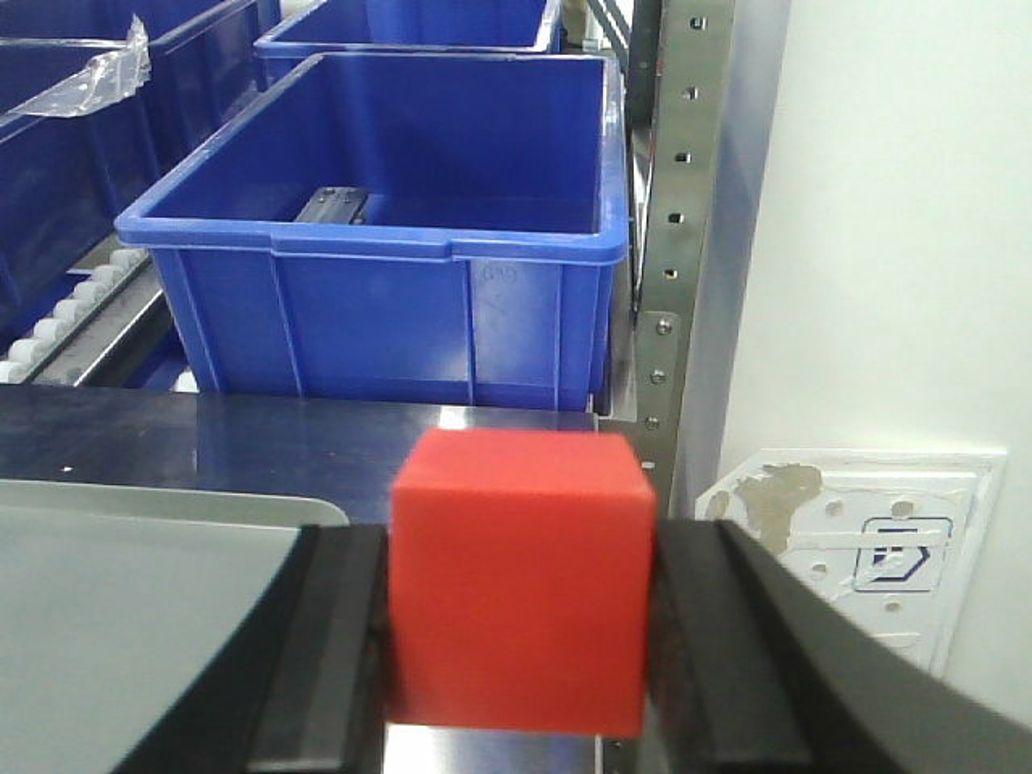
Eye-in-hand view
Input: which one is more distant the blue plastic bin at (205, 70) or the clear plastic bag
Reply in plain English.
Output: Between the clear plastic bag and the blue plastic bin at (205, 70), the one that lies farther from the camera is the blue plastic bin.
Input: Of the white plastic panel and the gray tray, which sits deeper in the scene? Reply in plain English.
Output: Between the white plastic panel and the gray tray, the object deeper in the scene is the white plastic panel.
